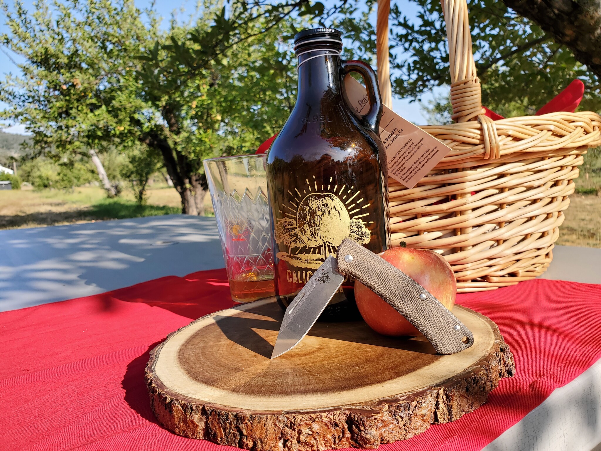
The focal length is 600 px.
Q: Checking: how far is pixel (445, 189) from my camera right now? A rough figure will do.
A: The camera is 52 centimeters from pixel (445, 189).
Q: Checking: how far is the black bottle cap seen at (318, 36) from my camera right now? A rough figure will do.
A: The camera is 43 centimeters from the black bottle cap seen at (318, 36).
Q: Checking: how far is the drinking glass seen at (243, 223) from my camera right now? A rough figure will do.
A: The camera is 55 centimeters from the drinking glass seen at (243, 223).
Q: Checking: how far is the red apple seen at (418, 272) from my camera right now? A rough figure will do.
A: The camera is 43 centimeters from the red apple seen at (418, 272).
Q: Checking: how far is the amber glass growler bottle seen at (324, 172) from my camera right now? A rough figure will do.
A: The camera is 43 centimeters from the amber glass growler bottle seen at (324, 172).
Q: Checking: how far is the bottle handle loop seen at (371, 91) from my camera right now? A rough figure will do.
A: The camera is 47 centimeters from the bottle handle loop seen at (371, 91).
